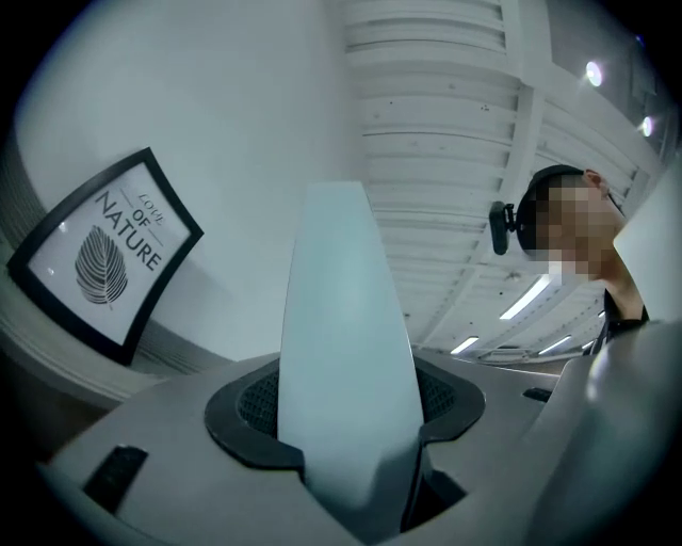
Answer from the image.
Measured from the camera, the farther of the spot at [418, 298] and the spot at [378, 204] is the spot at [418, 298].
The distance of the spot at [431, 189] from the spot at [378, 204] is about 1.7 feet.
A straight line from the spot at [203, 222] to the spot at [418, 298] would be 9.3 feet long.
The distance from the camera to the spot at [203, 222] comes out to 0.6 feet.
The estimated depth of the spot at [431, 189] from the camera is 4.2 feet.
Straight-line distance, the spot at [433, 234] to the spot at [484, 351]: 13.7 feet.
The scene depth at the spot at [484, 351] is 10.8 feet.
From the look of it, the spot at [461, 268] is 5.9 feet from the camera.
